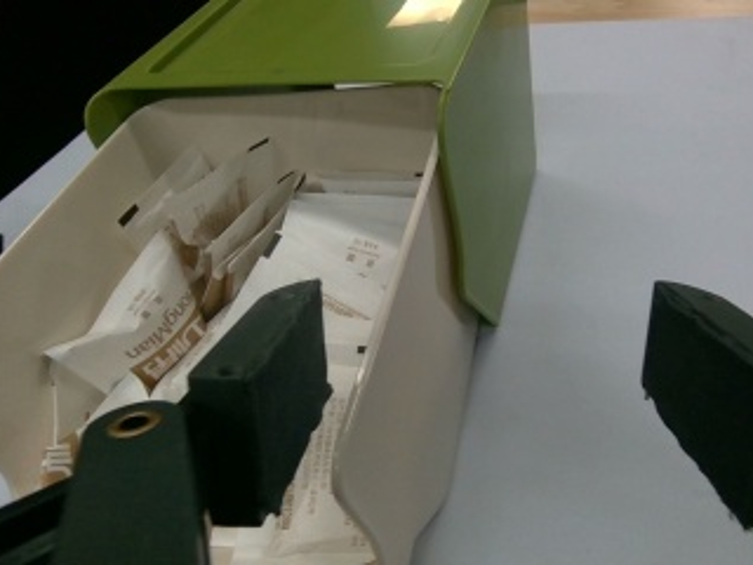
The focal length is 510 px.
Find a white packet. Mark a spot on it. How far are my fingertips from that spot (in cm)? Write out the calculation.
Where the fingertips would meet: at (483, 321), depth ≈ 11.2 cm
White packet: at (149, 328), depth ≈ 18.9 cm
Forward = object depth - fingertip depth = 18.9 - 11.2 = 7.7 cm
Right of the fingertips ≈ -11.8 cm
Down from the fingertips ≈ 0.8 cm
Distance = sqrt(forward^2 + right^2 + down^2) = sqrt(7.7^2 + (-11.8)^2 + 0.8^2) = 14.1 cm
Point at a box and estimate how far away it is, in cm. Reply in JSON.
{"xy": [245, 76], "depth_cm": 17.5}
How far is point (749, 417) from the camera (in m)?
0.071
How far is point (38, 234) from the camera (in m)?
0.168
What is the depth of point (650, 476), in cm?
19.0
